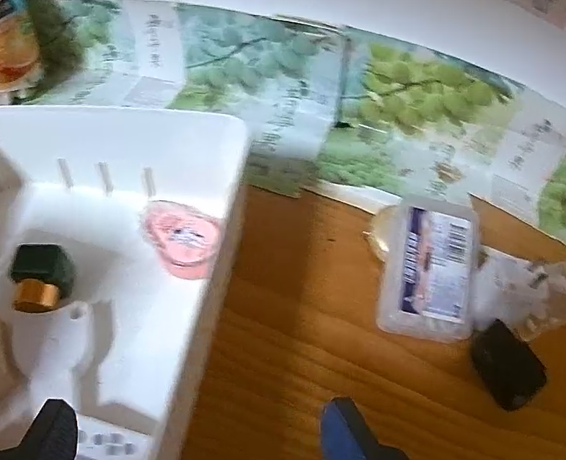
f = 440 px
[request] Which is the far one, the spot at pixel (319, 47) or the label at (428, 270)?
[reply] the spot at pixel (319, 47)
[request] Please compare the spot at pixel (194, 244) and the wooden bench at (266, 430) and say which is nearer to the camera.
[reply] the wooden bench at (266, 430)
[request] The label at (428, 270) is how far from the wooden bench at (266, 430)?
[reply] 15.1 centimeters
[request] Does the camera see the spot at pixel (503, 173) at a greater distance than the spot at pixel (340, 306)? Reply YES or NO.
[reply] YES
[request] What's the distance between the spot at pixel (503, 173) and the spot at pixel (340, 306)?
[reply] 23.8 centimeters
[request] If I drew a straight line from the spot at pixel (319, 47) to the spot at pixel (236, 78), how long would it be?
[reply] 10.5 centimeters
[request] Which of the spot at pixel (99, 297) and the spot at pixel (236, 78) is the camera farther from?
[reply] the spot at pixel (236, 78)
